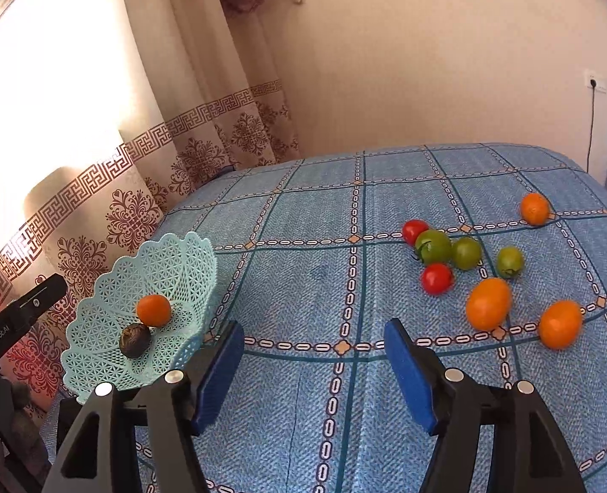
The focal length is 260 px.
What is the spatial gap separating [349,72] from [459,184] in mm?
830

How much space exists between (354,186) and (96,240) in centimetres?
48.0

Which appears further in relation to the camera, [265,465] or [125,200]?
[125,200]

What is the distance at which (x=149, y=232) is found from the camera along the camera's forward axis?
45.8cm

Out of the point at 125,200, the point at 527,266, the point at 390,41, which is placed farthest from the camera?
the point at 390,41

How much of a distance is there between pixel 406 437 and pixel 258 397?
0.360ft

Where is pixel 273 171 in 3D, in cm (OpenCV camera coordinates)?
(-6.1, -15.1, 51.2)

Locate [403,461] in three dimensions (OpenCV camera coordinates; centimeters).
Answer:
(5.9, 12.9, 11.0)

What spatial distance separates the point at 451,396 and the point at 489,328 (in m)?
0.125

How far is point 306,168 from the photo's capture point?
477mm

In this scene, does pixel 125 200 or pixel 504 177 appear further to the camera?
pixel 125 200

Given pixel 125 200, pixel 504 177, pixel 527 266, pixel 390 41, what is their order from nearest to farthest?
pixel 527 266 → pixel 504 177 → pixel 125 200 → pixel 390 41

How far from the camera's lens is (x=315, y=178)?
423mm

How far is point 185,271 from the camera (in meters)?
0.280

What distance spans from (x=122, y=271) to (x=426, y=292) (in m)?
0.345

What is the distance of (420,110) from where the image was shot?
0.883m

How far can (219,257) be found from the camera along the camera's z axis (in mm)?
318

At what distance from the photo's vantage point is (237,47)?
2.608 feet

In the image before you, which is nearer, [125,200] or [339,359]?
[339,359]

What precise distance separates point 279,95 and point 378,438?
3.684 ft

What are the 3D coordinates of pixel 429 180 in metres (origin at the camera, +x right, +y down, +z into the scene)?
(0.178, -0.095, 0.334)

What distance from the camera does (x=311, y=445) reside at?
13.4cm

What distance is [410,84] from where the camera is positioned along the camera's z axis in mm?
828
